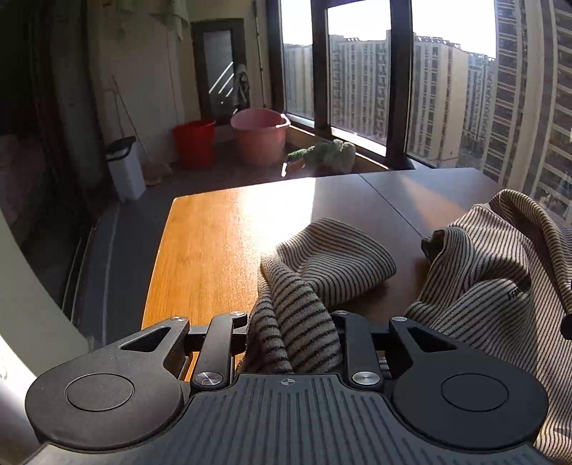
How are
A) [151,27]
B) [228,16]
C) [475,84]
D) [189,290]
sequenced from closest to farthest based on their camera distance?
[189,290] → [475,84] → [151,27] → [228,16]

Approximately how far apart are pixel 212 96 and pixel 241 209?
206.4 cm

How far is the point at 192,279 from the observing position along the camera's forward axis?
229 millimetres

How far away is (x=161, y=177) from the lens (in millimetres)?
1769

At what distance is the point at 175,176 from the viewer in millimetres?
1797

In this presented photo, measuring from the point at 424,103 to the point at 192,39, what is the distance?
1.766 m

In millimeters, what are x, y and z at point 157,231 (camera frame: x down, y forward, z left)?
(-30, 1264, 658)

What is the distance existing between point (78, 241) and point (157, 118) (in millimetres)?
1145

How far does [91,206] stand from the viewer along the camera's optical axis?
46.69 inches

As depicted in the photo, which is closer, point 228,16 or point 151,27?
point 151,27

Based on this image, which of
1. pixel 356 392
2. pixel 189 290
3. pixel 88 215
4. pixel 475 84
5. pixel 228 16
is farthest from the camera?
pixel 228 16

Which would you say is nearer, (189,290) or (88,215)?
(189,290)

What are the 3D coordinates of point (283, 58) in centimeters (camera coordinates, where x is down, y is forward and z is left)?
(-150.2, 189.0, 2.1)

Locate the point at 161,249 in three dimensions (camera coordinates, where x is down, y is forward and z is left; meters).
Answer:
(0.012, 0.266, 0.134)

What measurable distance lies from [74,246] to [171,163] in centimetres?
110.8

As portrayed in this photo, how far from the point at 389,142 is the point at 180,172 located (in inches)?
57.82

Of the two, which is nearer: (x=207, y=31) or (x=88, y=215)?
(x=88, y=215)

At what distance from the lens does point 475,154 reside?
86.3 cm

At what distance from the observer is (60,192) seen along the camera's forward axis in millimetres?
954

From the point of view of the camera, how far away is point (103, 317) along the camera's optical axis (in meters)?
0.803

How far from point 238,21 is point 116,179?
1.570 meters

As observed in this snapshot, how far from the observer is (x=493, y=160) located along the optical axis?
0.790 m

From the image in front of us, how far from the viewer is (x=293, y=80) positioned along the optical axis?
191.7cm
